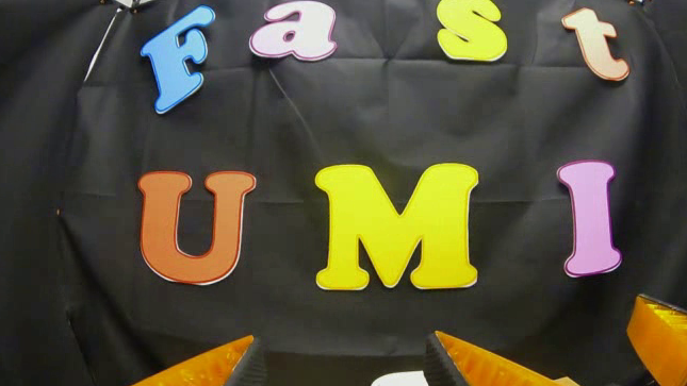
Operator: In this image, which is closer: the spot at <154, 24> or the spot at <387, 332>?
Robot: The spot at <387, 332>
Operator: The spot at <460, 44> and the spot at <387, 332>: distance?
Robot: Roughly 847 millimeters
Operator: Compute the depth of the spot at <319, 131> in camera coordinates.
Robot: Roughly 760 millimeters
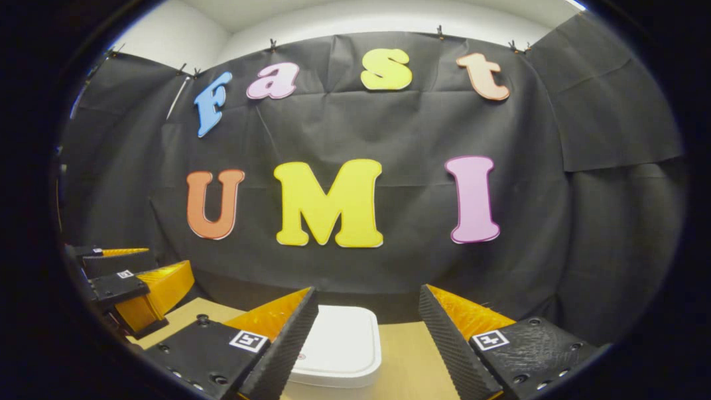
Operator: The spot at <473, 95> and the spot at <470, 227>: distance?
Robot: Roughly 541 millimeters
Operator: Compute the depth of the spot at <473, 95> in camera coordinates.
Robot: Roughly 600 millimeters
